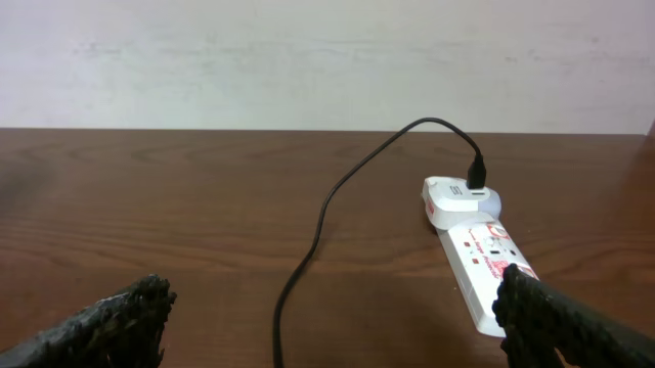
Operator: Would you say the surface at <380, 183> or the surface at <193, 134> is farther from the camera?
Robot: The surface at <193, 134>, by depth.
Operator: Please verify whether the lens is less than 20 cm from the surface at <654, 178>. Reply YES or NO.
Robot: NO.
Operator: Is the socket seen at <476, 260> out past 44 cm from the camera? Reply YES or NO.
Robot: NO.
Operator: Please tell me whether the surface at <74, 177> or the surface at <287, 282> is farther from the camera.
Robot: Looks like the surface at <74, 177>.
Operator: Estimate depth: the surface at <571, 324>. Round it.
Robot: About 7 cm from the camera.
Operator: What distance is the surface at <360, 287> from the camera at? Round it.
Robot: Close to 30 cm.
